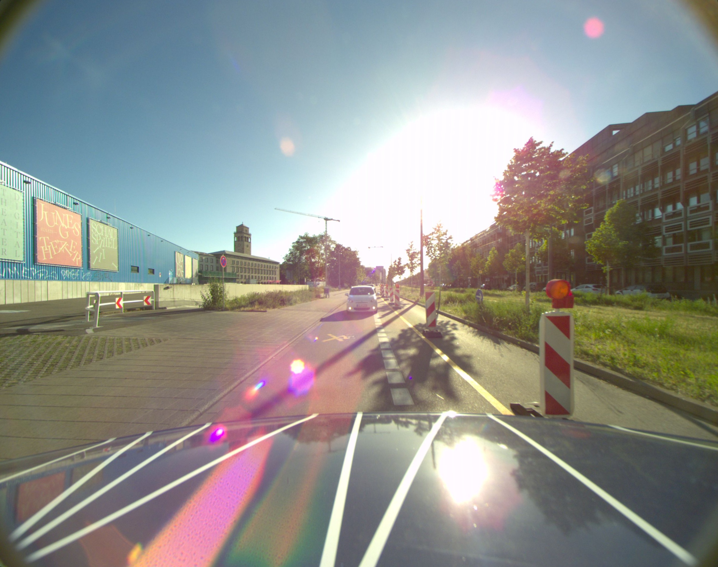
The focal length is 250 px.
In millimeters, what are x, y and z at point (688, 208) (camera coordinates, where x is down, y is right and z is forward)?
(-8567, 36302, 27899)

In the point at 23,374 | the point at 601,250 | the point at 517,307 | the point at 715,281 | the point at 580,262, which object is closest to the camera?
the point at 23,374

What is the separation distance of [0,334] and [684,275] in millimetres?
53254

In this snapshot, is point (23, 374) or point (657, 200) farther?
point (657, 200)

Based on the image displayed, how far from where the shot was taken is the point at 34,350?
5.70 meters

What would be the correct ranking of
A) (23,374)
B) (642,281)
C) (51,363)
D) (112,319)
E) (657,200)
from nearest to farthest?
(23,374) < (51,363) < (112,319) < (657,200) < (642,281)

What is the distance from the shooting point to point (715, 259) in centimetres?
2565

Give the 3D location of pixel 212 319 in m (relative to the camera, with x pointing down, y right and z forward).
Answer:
(1.41, -6.41, 10.91)

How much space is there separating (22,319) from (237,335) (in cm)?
1107

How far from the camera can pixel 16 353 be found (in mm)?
5428

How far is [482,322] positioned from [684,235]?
38507 millimetres

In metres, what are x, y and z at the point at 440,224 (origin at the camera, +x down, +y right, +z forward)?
(-4.34, 5.69, 17.87)

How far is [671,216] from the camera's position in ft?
99.9

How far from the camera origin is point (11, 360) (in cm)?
502

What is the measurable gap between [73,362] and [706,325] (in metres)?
18.5

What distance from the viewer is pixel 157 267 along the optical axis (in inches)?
1371

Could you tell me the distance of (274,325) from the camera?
974cm

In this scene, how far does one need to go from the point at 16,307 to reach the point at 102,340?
47.0 ft

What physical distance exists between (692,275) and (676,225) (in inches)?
235

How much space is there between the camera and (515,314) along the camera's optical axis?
7.55 metres

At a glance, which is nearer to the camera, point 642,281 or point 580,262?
point 642,281

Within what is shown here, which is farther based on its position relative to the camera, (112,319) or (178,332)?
(112,319)

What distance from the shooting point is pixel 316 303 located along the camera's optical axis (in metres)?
20.1
